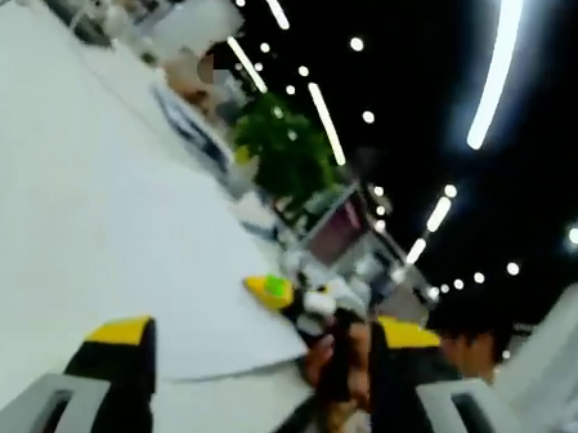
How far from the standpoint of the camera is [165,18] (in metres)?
3.83

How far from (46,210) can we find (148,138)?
1.006 feet

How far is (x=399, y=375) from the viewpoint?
0.07 meters

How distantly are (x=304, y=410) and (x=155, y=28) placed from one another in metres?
5.73

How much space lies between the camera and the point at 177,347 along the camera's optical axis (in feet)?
0.51

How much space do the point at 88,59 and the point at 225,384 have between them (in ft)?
1.74

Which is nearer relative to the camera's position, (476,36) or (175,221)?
(175,221)

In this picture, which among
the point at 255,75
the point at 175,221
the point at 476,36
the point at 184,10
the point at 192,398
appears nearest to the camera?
the point at 192,398

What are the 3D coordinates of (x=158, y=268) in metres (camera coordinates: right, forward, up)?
(-0.105, 0.203, -0.044)

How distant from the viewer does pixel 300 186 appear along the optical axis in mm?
639

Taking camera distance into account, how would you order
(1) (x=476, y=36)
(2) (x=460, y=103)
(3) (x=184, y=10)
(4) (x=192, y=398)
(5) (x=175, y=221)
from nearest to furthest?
1. (4) (x=192, y=398)
2. (5) (x=175, y=221)
3. (1) (x=476, y=36)
4. (2) (x=460, y=103)
5. (3) (x=184, y=10)

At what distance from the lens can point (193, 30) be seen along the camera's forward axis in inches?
166.61

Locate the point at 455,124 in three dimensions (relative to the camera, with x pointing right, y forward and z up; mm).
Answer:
(2004, 2705, 1047)

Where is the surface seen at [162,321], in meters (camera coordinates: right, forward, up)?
(-0.084, 0.163, -0.073)

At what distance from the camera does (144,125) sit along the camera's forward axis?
409 mm

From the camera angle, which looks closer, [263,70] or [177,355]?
[177,355]

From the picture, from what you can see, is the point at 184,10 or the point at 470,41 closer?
the point at 470,41

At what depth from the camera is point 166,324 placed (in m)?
0.17

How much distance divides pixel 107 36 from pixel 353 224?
0.91 meters

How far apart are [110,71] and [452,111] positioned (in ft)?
10.72

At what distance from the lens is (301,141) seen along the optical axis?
649 mm

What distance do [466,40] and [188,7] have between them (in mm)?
4967

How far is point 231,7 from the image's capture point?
4.42 metres
